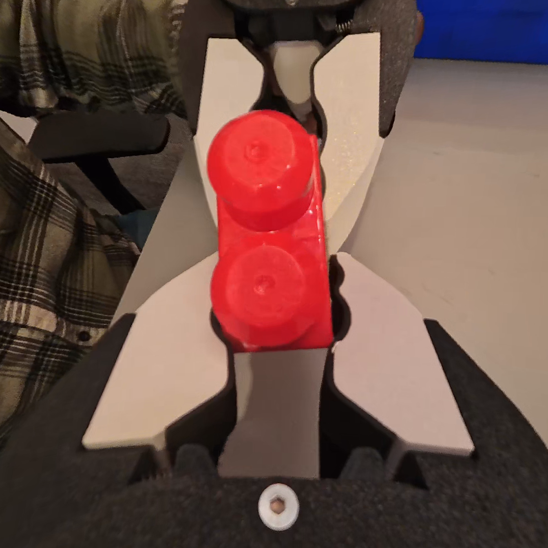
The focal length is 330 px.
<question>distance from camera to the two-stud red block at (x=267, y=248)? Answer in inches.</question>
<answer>3</answer>
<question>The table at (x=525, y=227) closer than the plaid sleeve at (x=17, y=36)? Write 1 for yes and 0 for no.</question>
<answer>1</answer>
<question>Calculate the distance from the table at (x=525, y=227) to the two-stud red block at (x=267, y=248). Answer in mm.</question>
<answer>298</answer>
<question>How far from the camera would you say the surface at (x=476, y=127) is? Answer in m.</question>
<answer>0.32</answer>
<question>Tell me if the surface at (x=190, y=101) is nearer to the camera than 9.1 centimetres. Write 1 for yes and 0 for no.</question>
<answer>0</answer>
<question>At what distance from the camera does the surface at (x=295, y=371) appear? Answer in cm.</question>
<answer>27</answer>
